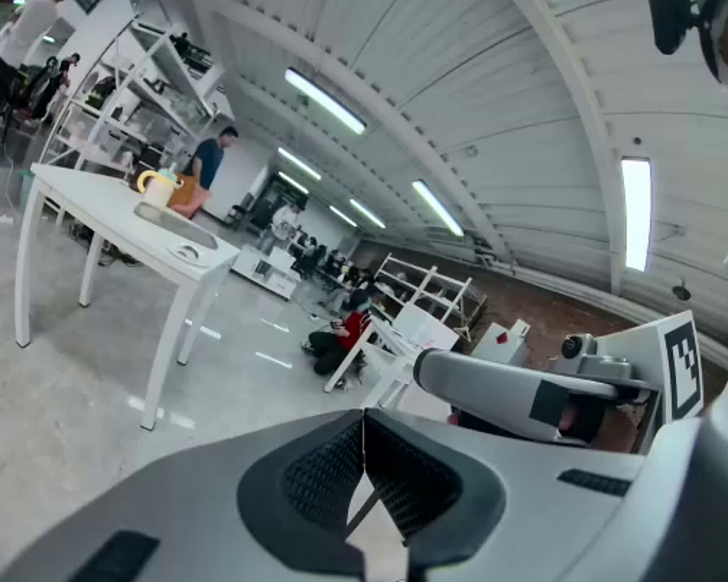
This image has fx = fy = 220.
<question>Do you think pixel (198, 283) or pixel (236, 148) is closer to the camera?
A. pixel (236, 148)
B. pixel (198, 283)</question>
<answer>B</answer>
<question>If you stretched a string from pixel (410, 236) straight to pixel (269, 195), how long would it be?
A. 615 cm
B. 383 cm
C. 986 cm</question>
<answer>B</answer>
<question>Let me know the depth of pixel (269, 195).
A. 310 cm
B. 1487 cm
C. 881 cm
D. 522 cm</question>
<answer>D</answer>
<question>How far is pixel (239, 374) from where the picture was taken?
A. 221 cm
B. 79 cm
C. 47 cm
D. 132 cm</question>
<answer>D</answer>
<question>What's the distance from my viewpoint to pixel (513, 228)?
A. 201 cm
B. 655 cm
C. 298 cm
D. 441 cm</question>
<answer>C</answer>
<question>Report the depth value at pixel (254, 249).
A. 474 cm
B. 314 cm
C. 716 cm
D. 208 cm</question>
<answer>B</answer>
